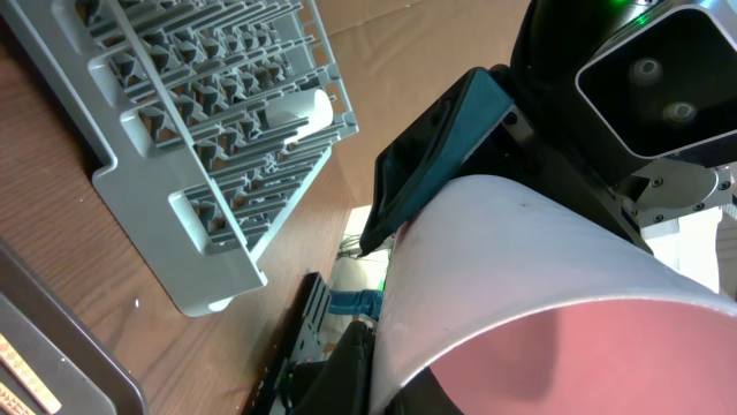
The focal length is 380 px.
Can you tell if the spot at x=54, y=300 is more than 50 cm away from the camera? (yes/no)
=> no
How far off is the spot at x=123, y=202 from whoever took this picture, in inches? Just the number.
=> 12.4
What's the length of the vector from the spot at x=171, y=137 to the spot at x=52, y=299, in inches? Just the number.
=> 5.5
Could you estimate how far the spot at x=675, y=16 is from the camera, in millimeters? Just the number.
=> 108
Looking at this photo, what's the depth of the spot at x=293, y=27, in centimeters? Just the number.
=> 66.5
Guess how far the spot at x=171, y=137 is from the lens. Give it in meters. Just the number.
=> 0.294
